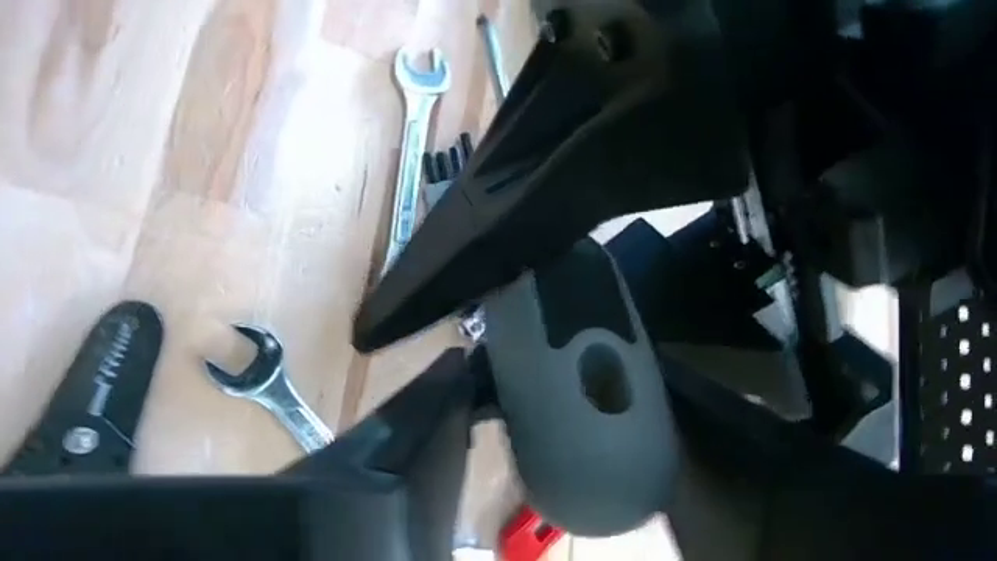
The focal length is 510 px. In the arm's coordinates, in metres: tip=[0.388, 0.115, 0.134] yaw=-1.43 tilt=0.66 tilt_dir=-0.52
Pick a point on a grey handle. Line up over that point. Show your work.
Grey handle: at (584, 374)
Spot straight below the gripper: (557, 368)
Offset right in the image: about -0.006 m (as if seen from straight overhead; perspective puts the point's pixel right of the landing spot)
Offset up in the image: about -0.001 m
Image right, in the arm's axes = (cos(yaw), sin(yaw)) = (cos(-1.43), sin(-1.43)) = (0.140, -0.990)
Image up, in the arm's axes = (-sin(yaw), cos(yaw)) = (0.990, 0.140)
Move = offset right * image right + offset up * image up = -0.006 * (0.140, -0.990) + (-0.001) * (0.990, 0.140) = (-0.002, 0.006) m
Target = tip + move = (0.388, 0.115) + (-0.002, 0.006) = (0.386, 0.121) m
Distance to move = sqrt((-0.002)^2 + 0.006^2) = 0.006 m
Lined up to begin with (within 0.02 m)? 0.006 < 0.02, so yes
